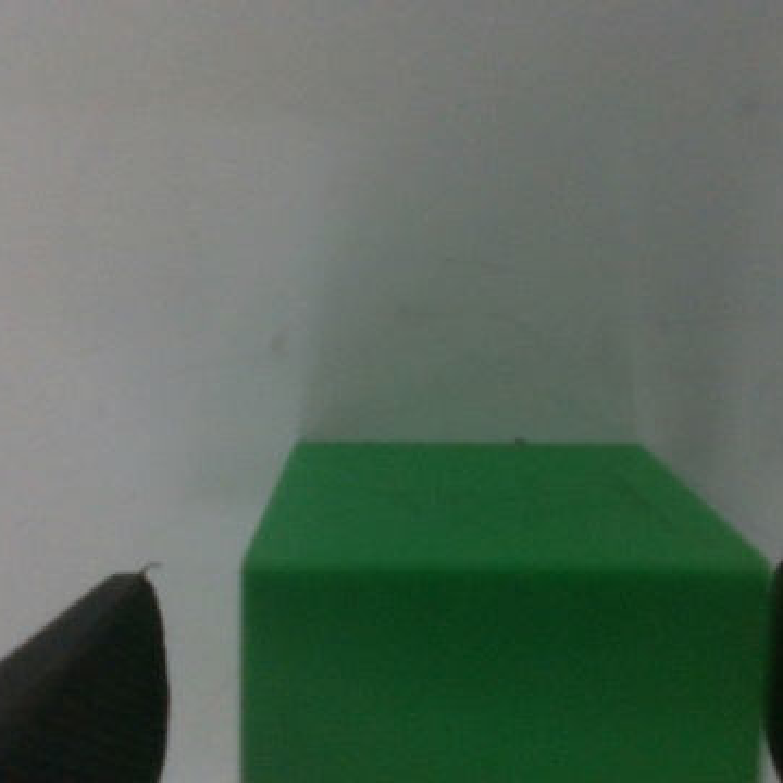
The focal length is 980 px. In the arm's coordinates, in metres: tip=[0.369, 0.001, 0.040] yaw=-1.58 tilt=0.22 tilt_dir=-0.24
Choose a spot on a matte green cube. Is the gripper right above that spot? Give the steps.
Matte green cube: at (499, 610)
Spot straight below the gripper: (470, 633)
Gap right in the picture ≈ 0.002 m
Gap up in the picture ≈ 0.012 m
Picture right, in the arm's axes = (cos(yaw), sin(yaw)) = (cos(-1.58), sin(-1.58)) = (-0.009, -1.000)
Picture up, in the arm's axes = (-sin(yaw), cos(yaw)) = (1.000, -0.009)
Move = gap right · picture right + gap up · picture up = 0.002 · (-0.009, -1.000) + 0.012 · (1.000, -0.009) = (0.012, -0.002) m
Goal = tip + move = (0.369, 0.001) + (0.012, -0.002) = (0.381, -0.001) m
Length of the move = √(0.012² + (-0.002)²) = 0.012 m
Lined up (within 0.02 m)? 0.012 < 0.02, so yes
